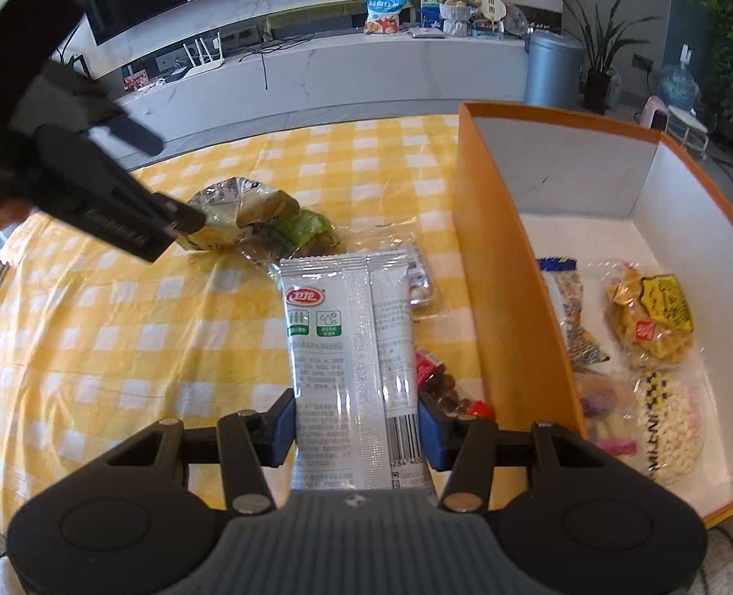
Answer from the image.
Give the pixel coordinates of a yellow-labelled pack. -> (x=652, y=317)
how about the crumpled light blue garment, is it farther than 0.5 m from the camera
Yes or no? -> I can't find the crumpled light blue garment in this picture.
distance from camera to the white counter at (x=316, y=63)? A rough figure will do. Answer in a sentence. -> It's 1.29 m away.
